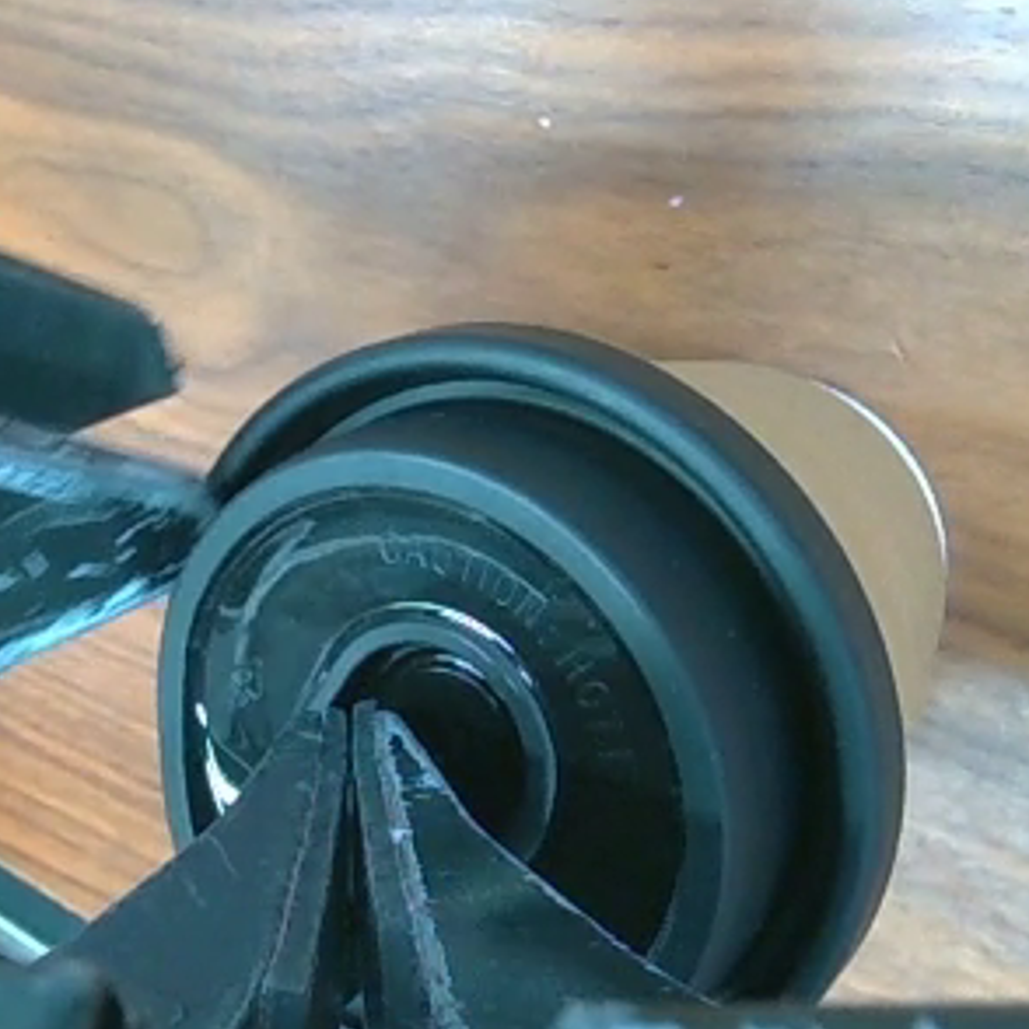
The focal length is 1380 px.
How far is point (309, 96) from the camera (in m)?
0.253
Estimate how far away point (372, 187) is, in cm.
25.0
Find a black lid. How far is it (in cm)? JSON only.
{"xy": [614, 631], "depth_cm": 12.7}
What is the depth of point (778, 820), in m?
0.134
